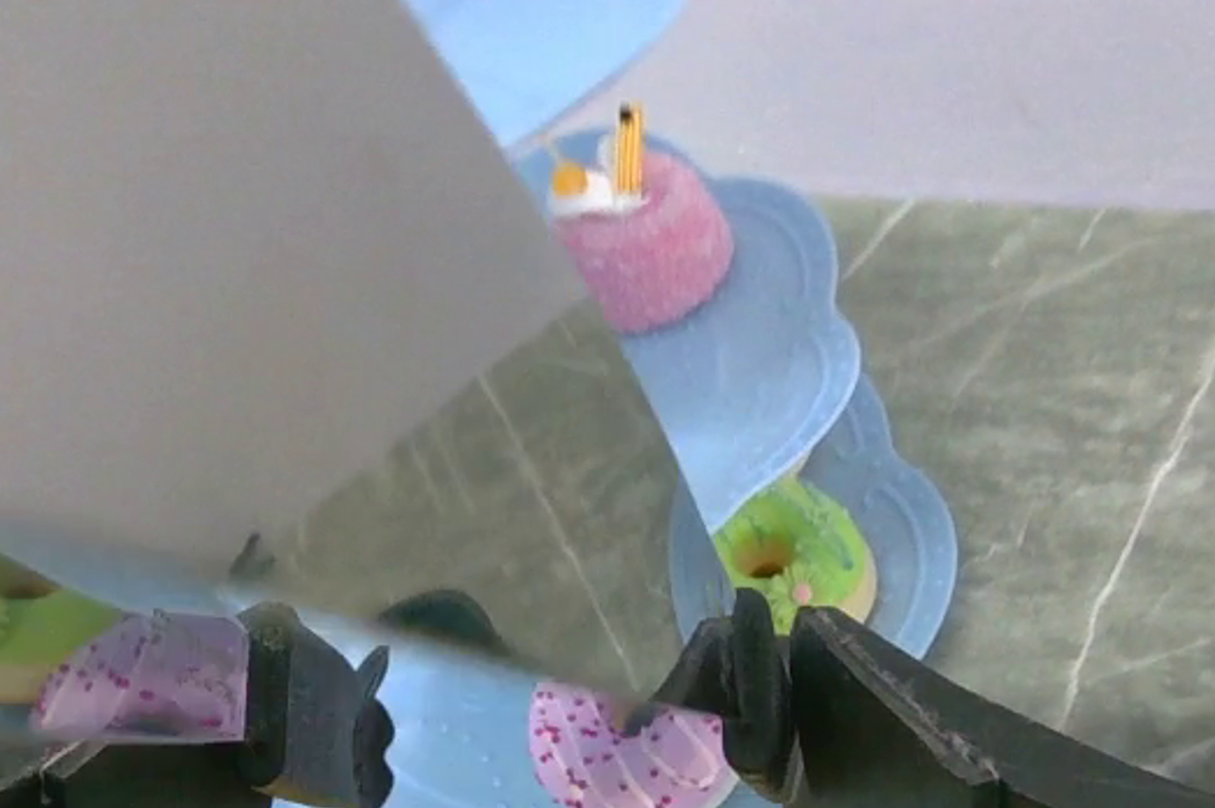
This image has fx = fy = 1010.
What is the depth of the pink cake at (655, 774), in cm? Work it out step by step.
Physical span ≈ 5.9 cm
Endpoints: (530, 747), (730, 791)
Span in the image = √((730 - 530)² + (791 - 747)²) = 205 px
Distance = focal length × physical span / span in the image = 1010 × 5.9 / 205 = 29.1 cm
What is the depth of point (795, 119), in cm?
46.9
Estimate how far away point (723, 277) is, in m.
0.298
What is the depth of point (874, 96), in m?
0.449
